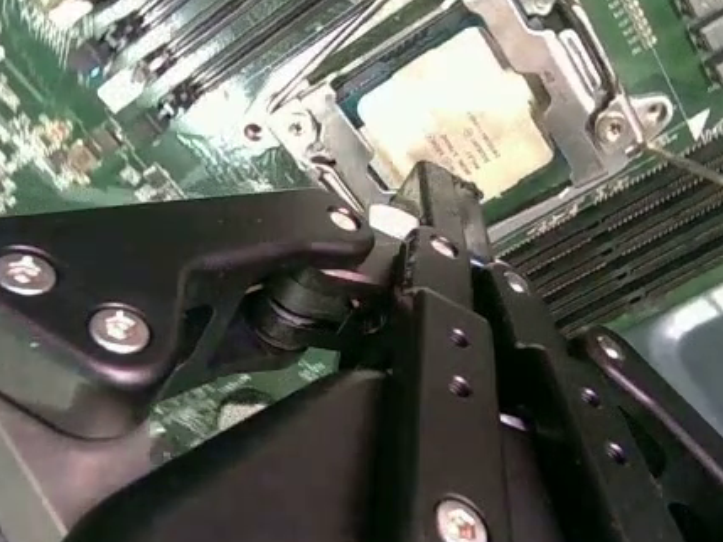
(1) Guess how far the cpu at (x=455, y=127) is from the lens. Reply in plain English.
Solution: The scene depth at the cpu at (x=455, y=127) is 17.3 cm.
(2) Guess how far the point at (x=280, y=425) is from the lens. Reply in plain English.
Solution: The scene depth at the point at (x=280, y=425) is 7.4 cm.
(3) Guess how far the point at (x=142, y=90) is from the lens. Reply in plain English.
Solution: The scene depth at the point at (x=142, y=90) is 16.4 cm.
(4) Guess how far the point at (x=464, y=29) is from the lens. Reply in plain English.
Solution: The scene depth at the point at (x=464, y=29) is 16.1 cm.
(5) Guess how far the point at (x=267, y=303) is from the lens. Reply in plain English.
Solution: The scene depth at the point at (x=267, y=303) is 11.1 cm.
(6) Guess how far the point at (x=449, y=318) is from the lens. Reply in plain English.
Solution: The scene depth at the point at (x=449, y=318) is 9.6 cm.
